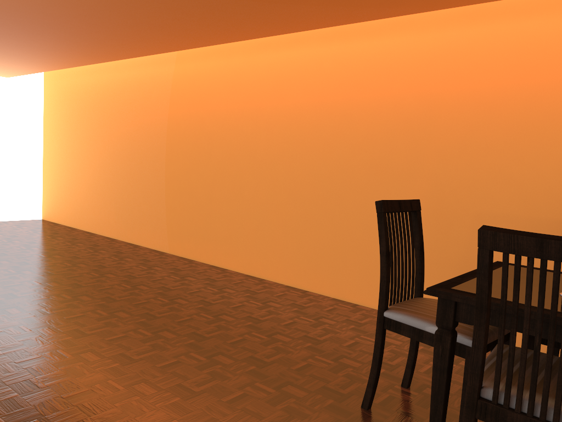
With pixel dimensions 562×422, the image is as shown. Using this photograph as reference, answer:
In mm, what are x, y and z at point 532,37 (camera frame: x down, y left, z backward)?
(-900, -1308, -2529)

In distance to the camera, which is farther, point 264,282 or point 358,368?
point 264,282

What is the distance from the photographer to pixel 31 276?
3.47 meters

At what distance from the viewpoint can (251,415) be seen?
1.77m

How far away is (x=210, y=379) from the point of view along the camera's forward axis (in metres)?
2.03

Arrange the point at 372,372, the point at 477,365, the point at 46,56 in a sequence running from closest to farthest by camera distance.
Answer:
the point at 477,365 → the point at 372,372 → the point at 46,56

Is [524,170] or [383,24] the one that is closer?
[524,170]

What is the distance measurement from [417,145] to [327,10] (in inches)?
38.3

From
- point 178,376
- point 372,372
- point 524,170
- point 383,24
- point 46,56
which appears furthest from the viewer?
point 46,56

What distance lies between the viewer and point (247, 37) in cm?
318

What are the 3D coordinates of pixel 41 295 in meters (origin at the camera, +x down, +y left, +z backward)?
(0.53, 1.49, -3.04)

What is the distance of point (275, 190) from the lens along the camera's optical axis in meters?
3.70

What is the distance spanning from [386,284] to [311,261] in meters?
1.72

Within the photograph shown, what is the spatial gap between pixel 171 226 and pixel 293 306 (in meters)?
1.84

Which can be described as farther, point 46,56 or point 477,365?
point 46,56

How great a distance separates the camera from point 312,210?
3485 mm

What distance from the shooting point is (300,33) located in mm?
3496

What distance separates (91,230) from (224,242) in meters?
2.16

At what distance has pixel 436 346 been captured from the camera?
1.46 m

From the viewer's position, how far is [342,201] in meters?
3.32

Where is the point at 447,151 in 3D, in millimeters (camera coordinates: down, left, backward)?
(-348, -969, -2842)

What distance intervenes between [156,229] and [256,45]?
2.01m

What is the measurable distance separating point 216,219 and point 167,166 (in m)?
0.82
